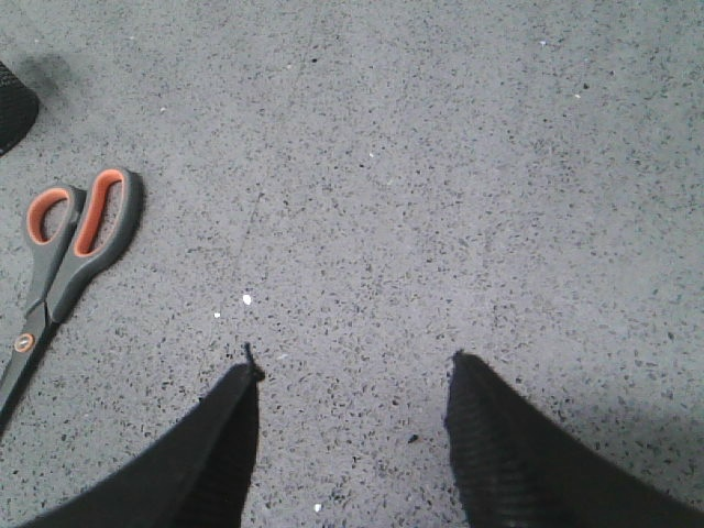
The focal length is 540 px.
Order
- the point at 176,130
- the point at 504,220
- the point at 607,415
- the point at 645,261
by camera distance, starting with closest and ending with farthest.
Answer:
the point at 607,415, the point at 645,261, the point at 504,220, the point at 176,130

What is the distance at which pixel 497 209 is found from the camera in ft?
0.928

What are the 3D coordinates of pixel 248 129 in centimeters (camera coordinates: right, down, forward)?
(-7.1, -8.1, 35.3)

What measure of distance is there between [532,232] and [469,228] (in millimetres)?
31

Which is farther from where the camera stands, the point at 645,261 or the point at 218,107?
the point at 218,107

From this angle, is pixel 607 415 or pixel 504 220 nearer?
pixel 607 415

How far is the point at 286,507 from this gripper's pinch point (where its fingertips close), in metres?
0.143

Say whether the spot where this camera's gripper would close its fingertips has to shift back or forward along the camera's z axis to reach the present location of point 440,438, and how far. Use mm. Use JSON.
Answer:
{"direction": "forward", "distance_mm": 116}

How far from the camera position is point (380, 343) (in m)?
0.260

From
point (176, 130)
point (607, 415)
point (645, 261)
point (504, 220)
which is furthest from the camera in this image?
point (176, 130)

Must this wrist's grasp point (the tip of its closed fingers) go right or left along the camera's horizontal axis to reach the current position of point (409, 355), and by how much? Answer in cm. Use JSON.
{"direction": "right", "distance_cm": 2.5}

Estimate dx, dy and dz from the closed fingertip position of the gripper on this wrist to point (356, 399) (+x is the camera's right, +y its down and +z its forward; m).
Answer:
(0.000, 0.036, 0.132)

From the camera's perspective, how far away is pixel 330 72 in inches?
14.32

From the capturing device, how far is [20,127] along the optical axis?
0.399 meters

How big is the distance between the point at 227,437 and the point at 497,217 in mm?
220

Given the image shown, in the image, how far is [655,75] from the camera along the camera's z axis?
0.303 metres

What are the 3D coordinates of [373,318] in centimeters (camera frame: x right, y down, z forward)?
(0.9, 3.3, 26.7)

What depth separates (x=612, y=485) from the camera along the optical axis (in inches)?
2.67

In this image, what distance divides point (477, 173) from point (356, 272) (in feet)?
0.285

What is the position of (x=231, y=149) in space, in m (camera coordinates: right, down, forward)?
(-0.080, -0.067, 0.347)

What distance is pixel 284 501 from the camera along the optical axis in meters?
0.234

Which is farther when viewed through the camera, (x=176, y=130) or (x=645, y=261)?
(x=176, y=130)

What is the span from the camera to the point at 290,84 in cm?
36.6

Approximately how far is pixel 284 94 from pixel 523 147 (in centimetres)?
16.2

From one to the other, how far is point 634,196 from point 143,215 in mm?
278

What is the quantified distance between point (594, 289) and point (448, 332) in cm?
7.0

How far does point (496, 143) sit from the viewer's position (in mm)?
304
